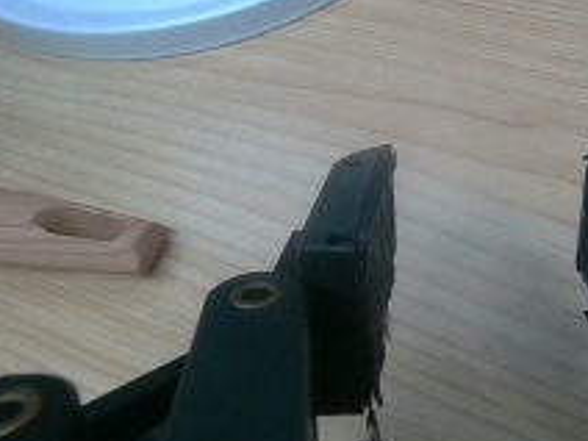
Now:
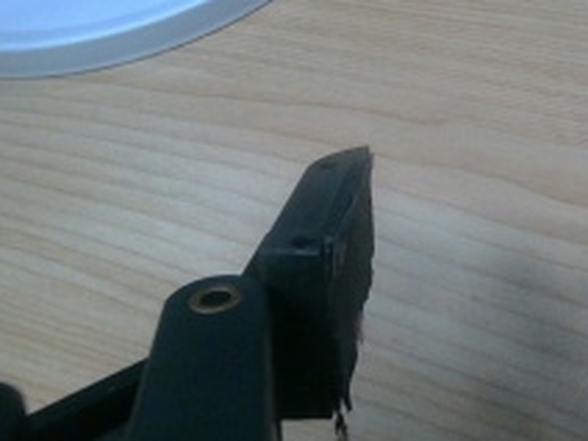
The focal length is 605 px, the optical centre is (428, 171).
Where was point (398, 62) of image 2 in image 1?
[484, 60]
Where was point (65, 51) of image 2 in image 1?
[152, 35]
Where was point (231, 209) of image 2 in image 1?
hidden
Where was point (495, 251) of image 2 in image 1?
hidden
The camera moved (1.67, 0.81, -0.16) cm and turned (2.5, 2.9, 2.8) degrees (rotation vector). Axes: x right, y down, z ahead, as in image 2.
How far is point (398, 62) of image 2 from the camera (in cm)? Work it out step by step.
In image 1: (484, 60)
Lens distortion: small
Corrected for the turn = (484, 60) rotated by (-2.5, -2.9, -2.8) degrees = (448, 86)
Disparity in x = 448 - 398 = 50 px
Pixels from centre = 448 - 428 = 20 px
Depth = (focal length · move right - pixels from centre · move ahead) / disparity = (605 · 1.67 - 20 · (-0.16)) / 50 = (1010.35 - (-3.2)) / 50 = 1013.55 / 50 = 20.3 cm
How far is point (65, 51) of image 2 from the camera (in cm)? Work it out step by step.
In image 1: (152, 35)
Lens distortion: small
Corrected for the turn = (152, 35) rotated by (-2.5, -2.9, -2.8) degrees = (111, 74)
Disparity in x = 111 - 65 = 46 px
Pixels from centre = 111 - 428 = -317 px
Depth = (focal length · move right - pixels from centre · move ahead) / disparity = (605 · 1.67 - (-317) · (-0.16)) / 46 = (1010.35 - 50.72) / 46 = 959.63 / 46 = 20.9 cm
